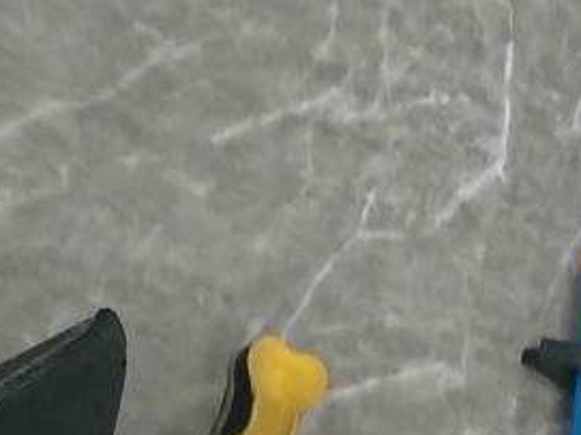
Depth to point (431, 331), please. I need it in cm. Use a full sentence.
The camera is separated from point (431, 331) by 41.2 cm.
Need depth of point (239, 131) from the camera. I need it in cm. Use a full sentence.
Point (239, 131) sits 39.9 cm from the camera.
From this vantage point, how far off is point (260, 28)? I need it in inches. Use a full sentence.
From where the picture was taken, point (260, 28) is about 16.8 in away.
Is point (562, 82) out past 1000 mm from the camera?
no
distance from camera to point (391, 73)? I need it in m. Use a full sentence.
Seen from the camera, point (391, 73) lies at a depth of 0.459 m.
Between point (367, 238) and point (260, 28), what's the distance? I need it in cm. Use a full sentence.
The estimated distance from point (260, 28) to point (367, 238) is 11.7 cm.
